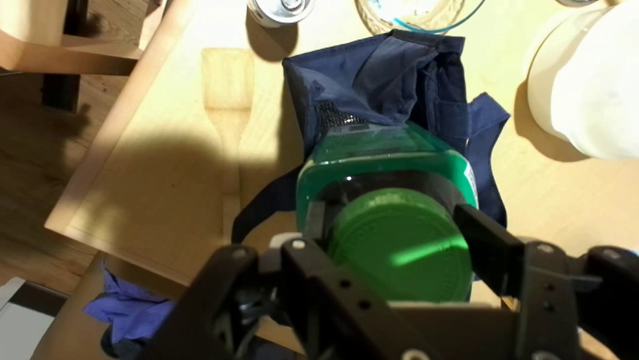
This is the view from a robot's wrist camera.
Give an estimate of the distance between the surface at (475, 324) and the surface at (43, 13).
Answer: 42 cm
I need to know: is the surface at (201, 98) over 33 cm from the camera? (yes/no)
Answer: yes
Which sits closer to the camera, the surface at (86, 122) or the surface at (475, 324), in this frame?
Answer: the surface at (475, 324)
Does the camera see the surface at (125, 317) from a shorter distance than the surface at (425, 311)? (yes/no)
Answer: no
